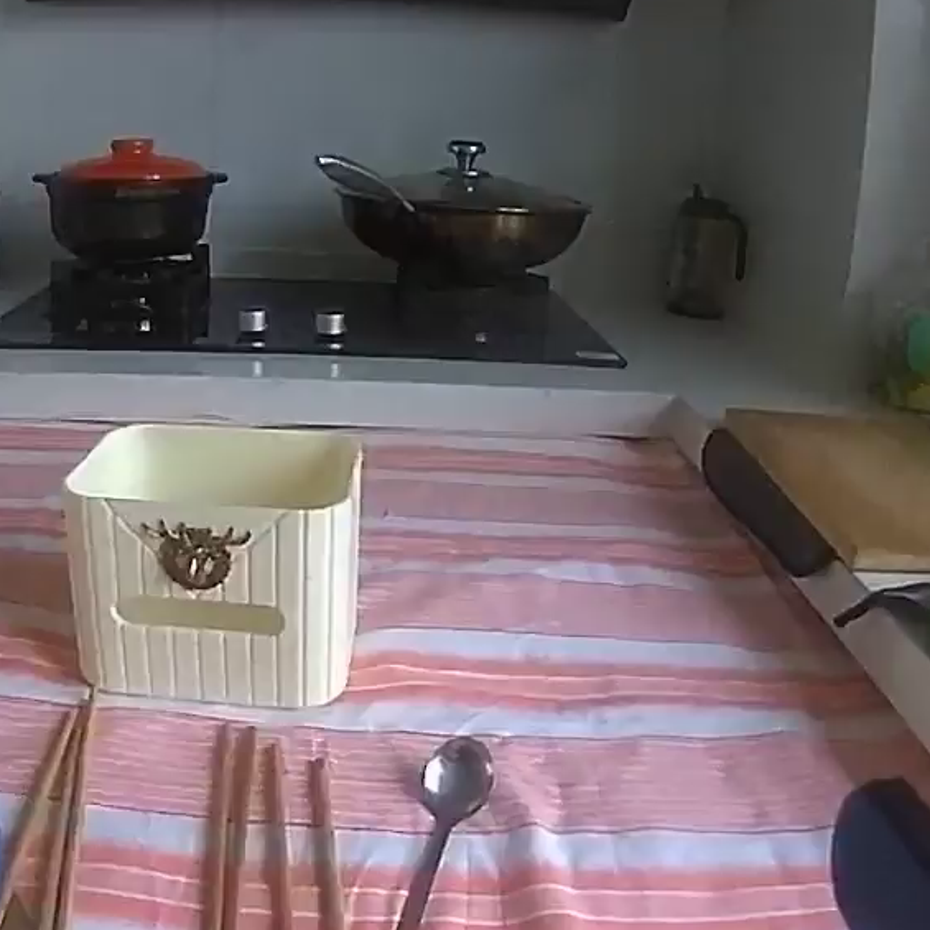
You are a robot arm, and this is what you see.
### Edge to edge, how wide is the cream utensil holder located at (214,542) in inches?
about 6.2 inches

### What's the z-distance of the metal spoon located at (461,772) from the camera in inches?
about 19.5 inches

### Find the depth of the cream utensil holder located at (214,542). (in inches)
about 20.6 inches

